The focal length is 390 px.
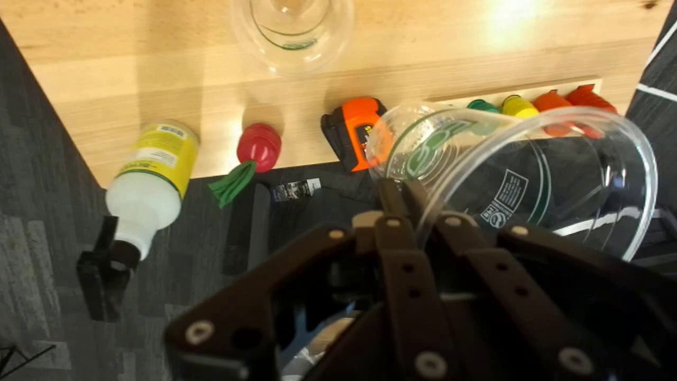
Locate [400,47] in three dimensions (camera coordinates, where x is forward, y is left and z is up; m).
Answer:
(0.439, -0.069, 0.164)

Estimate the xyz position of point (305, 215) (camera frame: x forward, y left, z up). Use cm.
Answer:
(165.9, 14.6, -9.7)

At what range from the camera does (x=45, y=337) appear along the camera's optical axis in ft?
6.791

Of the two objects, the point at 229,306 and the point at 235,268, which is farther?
the point at 235,268

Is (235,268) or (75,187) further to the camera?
(235,268)

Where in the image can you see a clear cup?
(576, 174)

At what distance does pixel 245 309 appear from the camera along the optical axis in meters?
0.087

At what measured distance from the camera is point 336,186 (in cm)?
159.0

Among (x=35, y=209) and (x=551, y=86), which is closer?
(x=551, y=86)

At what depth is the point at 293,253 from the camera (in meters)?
0.109

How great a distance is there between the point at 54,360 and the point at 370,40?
2672 millimetres

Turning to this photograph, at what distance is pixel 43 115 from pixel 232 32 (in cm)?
129.9

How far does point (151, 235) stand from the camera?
364 millimetres

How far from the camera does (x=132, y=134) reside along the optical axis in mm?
474

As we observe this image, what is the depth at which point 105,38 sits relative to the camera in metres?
0.402

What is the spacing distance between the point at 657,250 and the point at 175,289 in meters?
2.070

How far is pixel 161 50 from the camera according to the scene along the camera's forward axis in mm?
415

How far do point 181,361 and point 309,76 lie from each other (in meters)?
0.410
